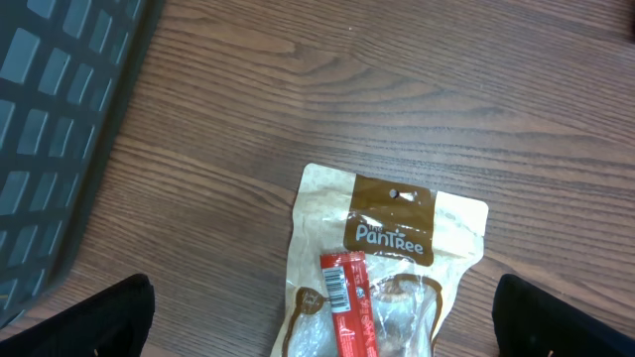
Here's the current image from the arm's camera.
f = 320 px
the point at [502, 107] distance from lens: 274 mm
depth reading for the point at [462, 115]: 274 mm
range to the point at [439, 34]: 277 mm
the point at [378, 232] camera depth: 251 mm
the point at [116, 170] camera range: 276 mm
